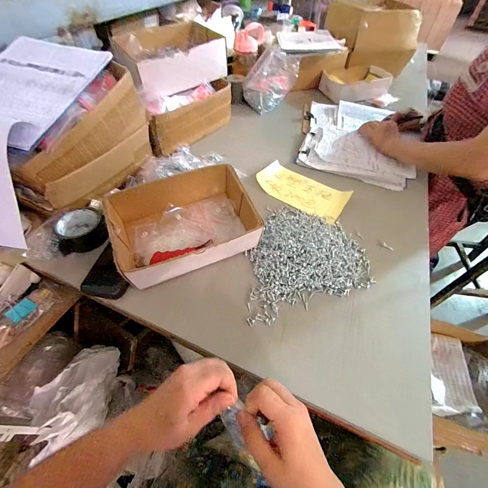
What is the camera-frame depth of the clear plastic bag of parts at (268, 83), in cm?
91.2
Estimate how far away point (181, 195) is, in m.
0.434
